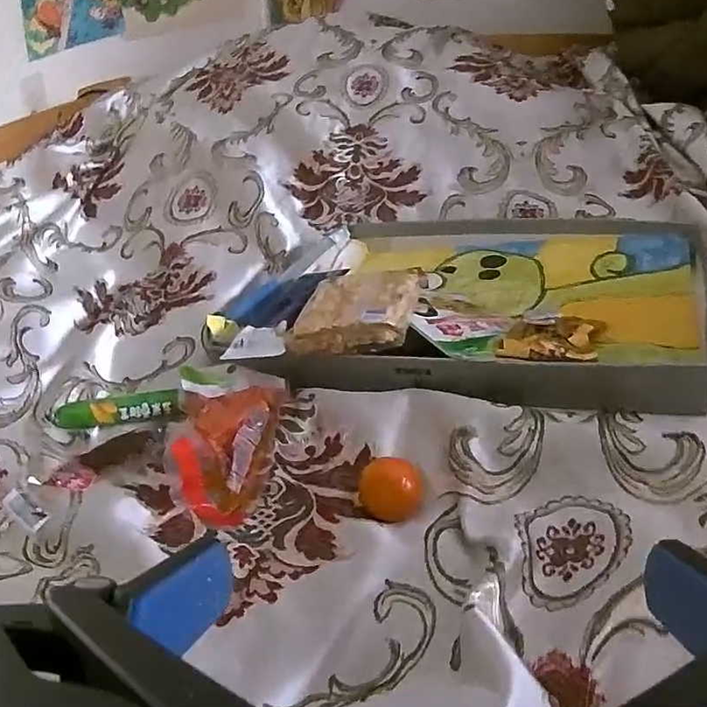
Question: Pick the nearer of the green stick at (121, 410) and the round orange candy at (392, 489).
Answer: round orange candy

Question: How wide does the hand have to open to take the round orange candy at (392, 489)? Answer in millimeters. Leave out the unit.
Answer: 35

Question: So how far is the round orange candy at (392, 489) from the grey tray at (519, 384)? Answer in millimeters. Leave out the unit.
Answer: 102

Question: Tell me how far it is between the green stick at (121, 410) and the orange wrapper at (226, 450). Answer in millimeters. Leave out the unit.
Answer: 99

